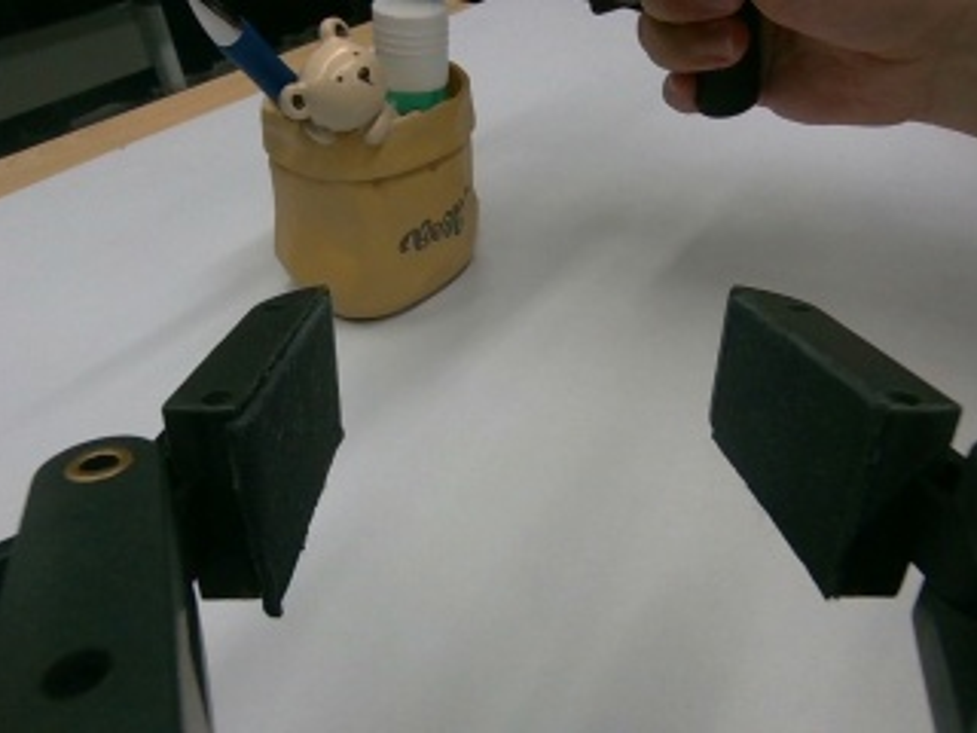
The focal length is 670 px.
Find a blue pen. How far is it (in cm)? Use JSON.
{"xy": [227, 29], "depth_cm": 18.1}
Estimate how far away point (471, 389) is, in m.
0.24
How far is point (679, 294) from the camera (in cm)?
27.5
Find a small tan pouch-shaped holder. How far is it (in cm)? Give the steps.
Pixel: (377, 203)
Opposite edges: (277, 206), (471, 184)
Span in pixels = sqrt((471 - 277)**2 + (206 - 184)**2) = 195 px
Actual span ~ 7.4 cm
Distance = focal length * actual span / span in pixels = 670 * 7.4 / 195 = 25.4 cm
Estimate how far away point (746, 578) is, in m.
0.18
